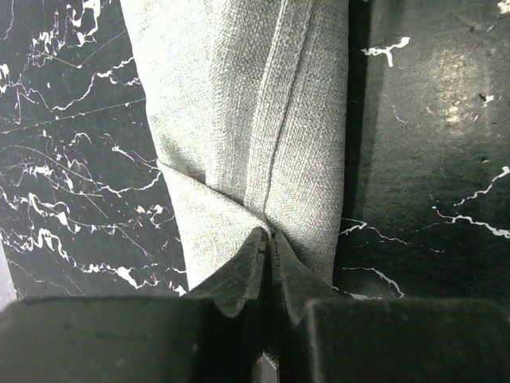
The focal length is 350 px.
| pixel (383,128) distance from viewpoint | 11.9 cm. |
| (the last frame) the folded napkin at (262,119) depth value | 13.4 cm. |
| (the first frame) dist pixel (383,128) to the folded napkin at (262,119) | 4.6 cm. |
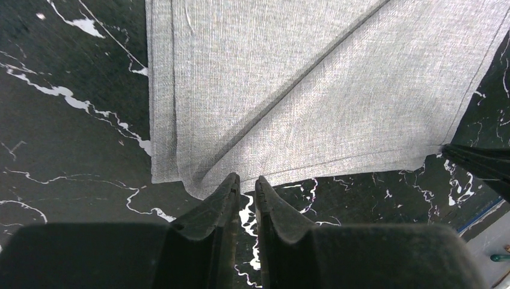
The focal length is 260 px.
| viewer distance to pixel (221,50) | 15.2 cm. |
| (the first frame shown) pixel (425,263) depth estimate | 11.9 cm. |
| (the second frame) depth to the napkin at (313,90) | 17.9 cm. |
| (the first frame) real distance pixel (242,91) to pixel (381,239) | 7.8 cm. |
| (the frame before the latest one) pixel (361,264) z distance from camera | 13.6 cm. |
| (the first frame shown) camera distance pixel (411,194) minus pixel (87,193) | -17.1 cm. |
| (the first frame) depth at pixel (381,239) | 12.8 cm. |
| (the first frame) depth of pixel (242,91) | 13.4 cm. |
